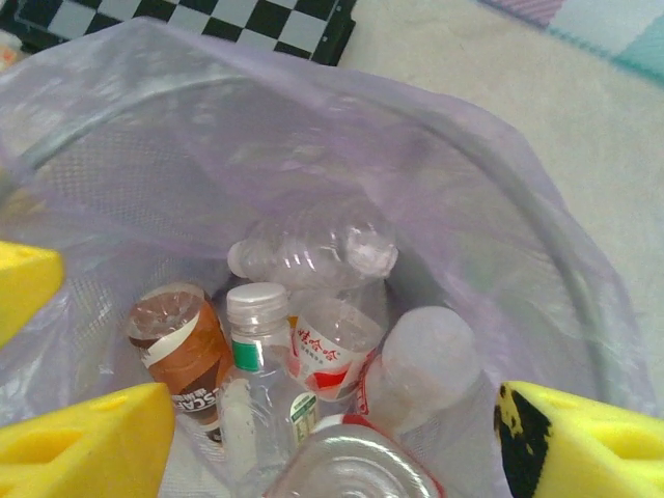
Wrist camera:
Question: Distance of pixel (346, 294) from the lens?
A. 85 mm
B. 295 mm
C. 549 mm
D. 158 mm
Answer: B

Question: Pixel (119, 400) to pixel (48, 117), how far?
A. 13 mm
B. 121 mm
C. 27 mm
D. 57 mm
Answer: B

Question: Is pixel (354, 400) nearer to the camera than pixel (598, 99), or the other way round?
A. pixel (354, 400)
B. pixel (598, 99)
Answer: A

Question: How far from the camera would you say pixel (48, 117) is?
A. 449 mm
B. 258 mm
C. 86 mm
D. 149 mm
Answer: D

Question: In terms of distance to the camera, which is greater: pixel (366, 344) or pixel (119, 400)?
A. pixel (366, 344)
B. pixel (119, 400)
Answer: A

Question: How far back from the lens is pixel (137, 301)?
A. 262 mm
B. 132 mm
Answer: A

